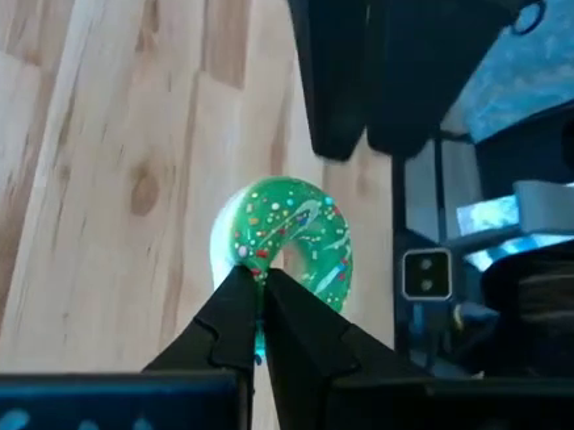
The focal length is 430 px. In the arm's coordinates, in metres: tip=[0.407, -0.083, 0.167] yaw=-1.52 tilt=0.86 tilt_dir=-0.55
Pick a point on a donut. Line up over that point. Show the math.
Donut: pixel (279, 213)
Spot straight below the gripper: (87, 329)
Gap right in the picture ~ 0.005 m
Gap up in the picture ~ 0.022 m
Picture right, in the arm's axes = (cos(yaw), sin(yaw)) = (cos(-1.52), sin(-1.52)) = (0.051, -0.999)
Picture up, in the arm's axes = (-sin(yaw), cos(yaw)) = (0.999, 0.051)
Move = gap right * picture right + gap up * picture up = 0.005 * (0.051, -0.999) + 0.022 * (0.999, 0.051) = (0.022, -0.004) m
Goal = tip + move = (0.407, -0.083) + (0.022, -0.004) = (0.429, -0.087) m
Distance to move = sqrt(0.022**2 + (-0.004)**2) = 0.022 m
Lined up before the move (within 0.02 m)? 0.022 >= 0.02, so no
